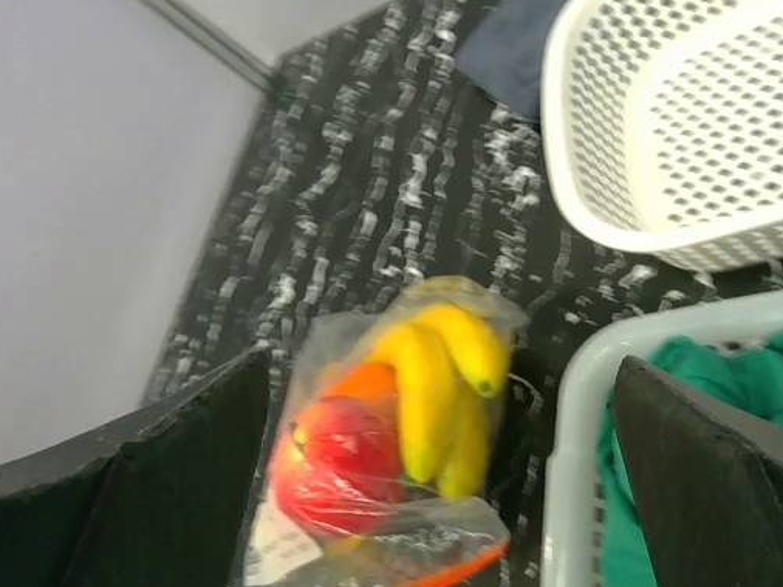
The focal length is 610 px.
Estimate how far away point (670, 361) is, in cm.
24.0
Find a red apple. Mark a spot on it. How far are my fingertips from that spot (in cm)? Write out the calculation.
Where the fingertips would meet: pixel (433, 370), depth: about 14.9 cm
Red apple: pixel (336, 470), depth: about 33.4 cm
Ahead = object depth - fingertip depth = 33.4 - 14.9 = 18.5 cm
Right of the fingertips: about -5.6 cm
Down from the fingertips: about 7.9 cm
Distance = sqrt(ahead^2 + right^2 + down^2) = sqrt(18.5^2 + (-5.6)^2 + 7.9^2) = 20.9 cm
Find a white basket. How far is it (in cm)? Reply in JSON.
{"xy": [735, 82], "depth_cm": 40.7}
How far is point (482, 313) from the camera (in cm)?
41.1
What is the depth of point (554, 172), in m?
0.369
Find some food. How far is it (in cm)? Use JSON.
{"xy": [482, 355], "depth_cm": 37.2}
